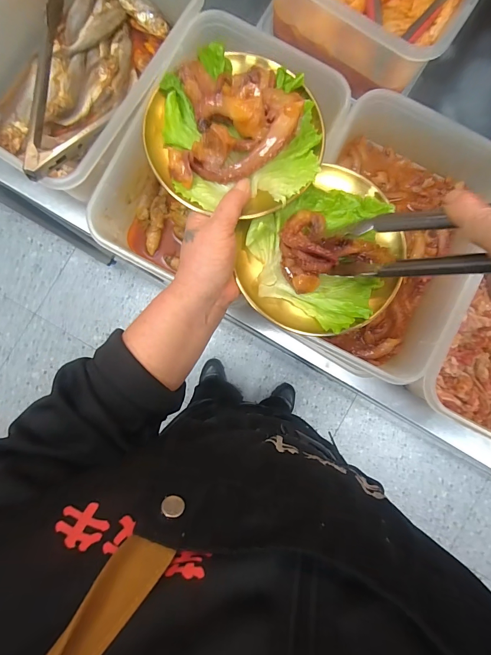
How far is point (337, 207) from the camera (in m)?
0.292
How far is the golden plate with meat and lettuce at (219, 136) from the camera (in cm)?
30.8
